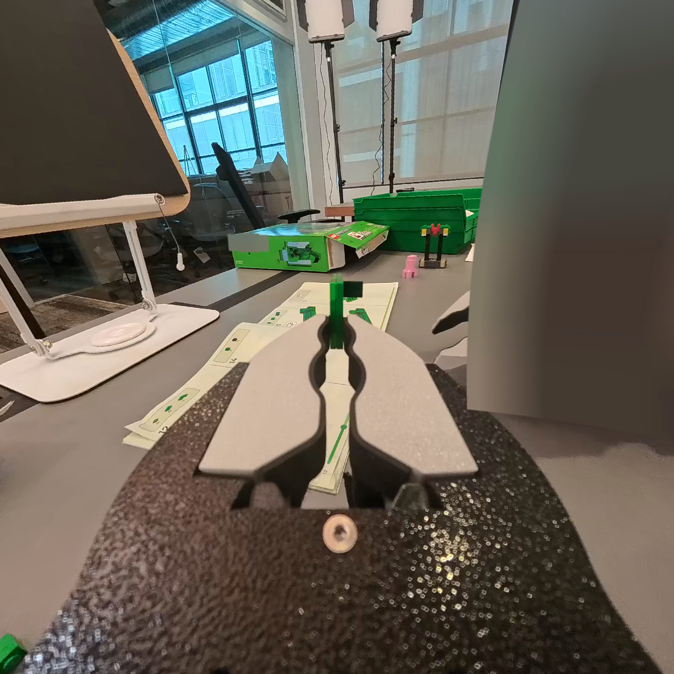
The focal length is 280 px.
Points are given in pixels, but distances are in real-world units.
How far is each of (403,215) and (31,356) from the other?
0.71 metres

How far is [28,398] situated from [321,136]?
4.70m

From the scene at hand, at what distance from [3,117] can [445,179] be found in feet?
14.18

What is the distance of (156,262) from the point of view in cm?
295.8

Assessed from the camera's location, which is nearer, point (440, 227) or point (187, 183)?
point (187, 183)

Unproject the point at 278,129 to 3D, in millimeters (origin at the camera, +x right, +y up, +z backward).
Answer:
(-863, 3071, -4175)

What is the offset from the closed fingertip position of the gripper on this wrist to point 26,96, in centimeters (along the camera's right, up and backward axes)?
(-30.8, 23.0, -13.7)

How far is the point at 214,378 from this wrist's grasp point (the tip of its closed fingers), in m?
0.20

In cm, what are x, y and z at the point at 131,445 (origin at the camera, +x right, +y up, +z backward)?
(-15.9, -8.5, -22.0)

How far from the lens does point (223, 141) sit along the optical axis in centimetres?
457.2

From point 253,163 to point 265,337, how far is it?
204.42 inches

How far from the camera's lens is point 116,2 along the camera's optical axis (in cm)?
337.4

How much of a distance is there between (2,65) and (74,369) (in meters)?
0.30

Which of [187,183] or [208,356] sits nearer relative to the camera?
[208,356]

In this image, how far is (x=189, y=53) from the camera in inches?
157.46

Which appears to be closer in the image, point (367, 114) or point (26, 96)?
point (26, 96)

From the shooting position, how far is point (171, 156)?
1.324 ft

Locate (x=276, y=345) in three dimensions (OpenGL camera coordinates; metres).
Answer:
(-0.022, -0.003, -0.104)

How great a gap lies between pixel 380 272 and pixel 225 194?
373.0 cm

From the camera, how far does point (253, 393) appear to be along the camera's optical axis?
3.29 inches

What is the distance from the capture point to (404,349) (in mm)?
103

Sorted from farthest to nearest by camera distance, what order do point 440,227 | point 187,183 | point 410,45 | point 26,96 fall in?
point 410,45
point 440,227
point 187,183
point 26,96

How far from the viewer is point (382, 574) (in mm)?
45

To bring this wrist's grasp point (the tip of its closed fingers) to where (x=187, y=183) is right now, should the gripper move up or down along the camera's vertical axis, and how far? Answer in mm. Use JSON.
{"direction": "up", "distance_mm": 221}

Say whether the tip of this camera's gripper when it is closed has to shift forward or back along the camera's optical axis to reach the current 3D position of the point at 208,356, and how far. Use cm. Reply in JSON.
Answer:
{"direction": "forward", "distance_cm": 19.0}

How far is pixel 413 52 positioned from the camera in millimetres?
3331

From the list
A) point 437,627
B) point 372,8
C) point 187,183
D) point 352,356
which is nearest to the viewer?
point 437,627
